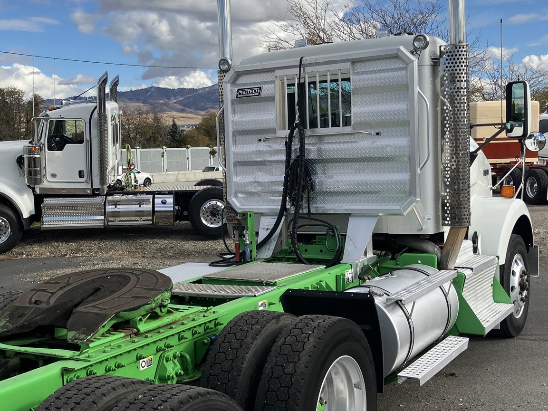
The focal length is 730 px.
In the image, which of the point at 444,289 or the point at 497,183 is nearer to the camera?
the point at 444,289

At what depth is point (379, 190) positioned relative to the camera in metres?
6.26

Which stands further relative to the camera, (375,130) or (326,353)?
(375,130)

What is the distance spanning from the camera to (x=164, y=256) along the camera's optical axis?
13764 millimetres

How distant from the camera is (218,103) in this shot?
680 cm

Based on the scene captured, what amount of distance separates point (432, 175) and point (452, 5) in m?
1.36

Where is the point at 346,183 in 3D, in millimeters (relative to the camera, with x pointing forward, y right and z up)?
(6367, 624, 188)

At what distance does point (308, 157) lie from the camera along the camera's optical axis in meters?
6.48

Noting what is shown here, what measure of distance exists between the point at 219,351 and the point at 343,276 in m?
2.13

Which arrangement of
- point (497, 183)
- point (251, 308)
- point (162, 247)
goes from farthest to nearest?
point (162, 247) → point (497, 183) → point (251, 308)

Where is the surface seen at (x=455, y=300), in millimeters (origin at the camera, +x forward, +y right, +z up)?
(5959, 1447, -764)

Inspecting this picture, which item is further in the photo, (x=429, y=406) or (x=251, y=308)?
(x=429, y=406)

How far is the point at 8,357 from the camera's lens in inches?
143

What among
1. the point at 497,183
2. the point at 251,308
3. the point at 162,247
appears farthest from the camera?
the point at 162,247

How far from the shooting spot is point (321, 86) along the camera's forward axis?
21.1 feet

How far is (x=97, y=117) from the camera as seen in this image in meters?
15.6

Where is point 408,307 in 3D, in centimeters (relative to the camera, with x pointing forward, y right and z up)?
(508, 92, -70)

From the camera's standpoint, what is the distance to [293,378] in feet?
11.4

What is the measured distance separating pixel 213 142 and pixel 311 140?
239 feet

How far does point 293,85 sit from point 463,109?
1.48 m

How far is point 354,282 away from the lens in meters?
5.84

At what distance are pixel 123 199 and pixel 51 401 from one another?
13519mm

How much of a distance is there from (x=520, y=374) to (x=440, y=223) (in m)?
1.42
